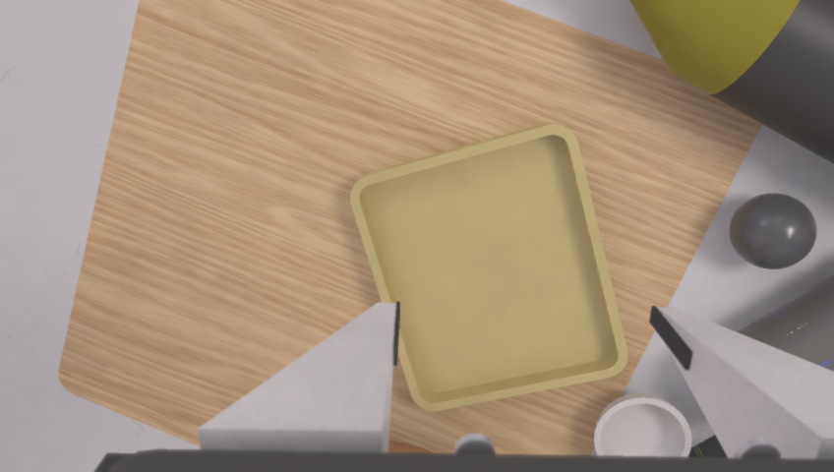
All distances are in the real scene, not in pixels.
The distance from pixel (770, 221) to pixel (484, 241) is 14.6 cm.
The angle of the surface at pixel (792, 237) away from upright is 83°.
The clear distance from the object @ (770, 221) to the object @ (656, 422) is 9.1 cm.
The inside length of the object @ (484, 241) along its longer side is 13.8 cm.
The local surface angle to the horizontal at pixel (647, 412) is 0°.
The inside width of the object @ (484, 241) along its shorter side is 11.9 cm.
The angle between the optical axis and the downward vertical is 16°.
